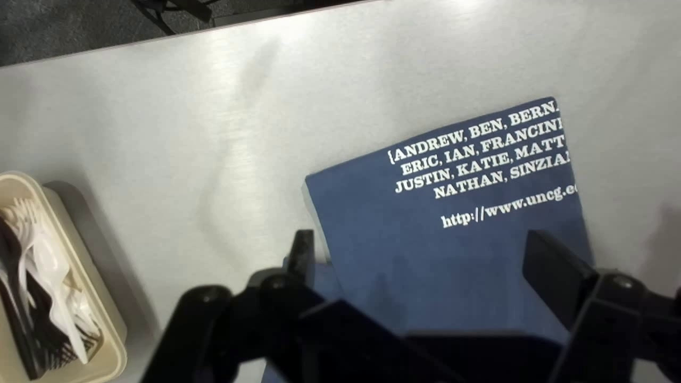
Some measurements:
how far away is point (483, 211) from the camera in this shot Answer: 379 mm
Point (483, 211) is how far from point (530, 147)? Answer: 74 mm
Can you estimate how far point (16, 224) is from point (608, 52)? Answer: 599 mm
I want the one farther from the camera, point (191, 334) or point (530, 147). Answer: point (530, 147)
What's the distance from my viewpoint to point (608, 52)? Answer: 351 mm
Checking: how far is point (134, 283) from my camera right now? Answer: 423 mm
